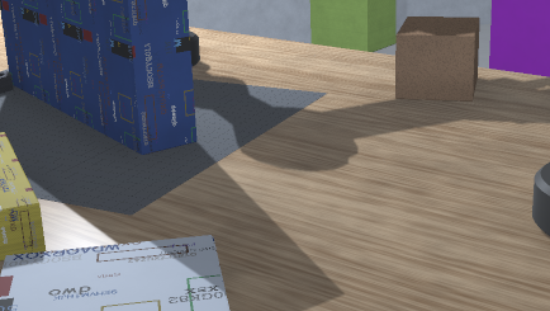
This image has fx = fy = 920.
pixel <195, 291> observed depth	0.541 m.
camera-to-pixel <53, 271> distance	0.574 m.
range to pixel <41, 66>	0.962 m.
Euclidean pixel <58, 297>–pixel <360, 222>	0.221 m.
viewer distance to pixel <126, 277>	0.561 m.
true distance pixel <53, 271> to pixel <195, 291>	0.096 m.
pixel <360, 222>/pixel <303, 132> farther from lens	Pixel <303, 132>.
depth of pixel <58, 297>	0.540 m.
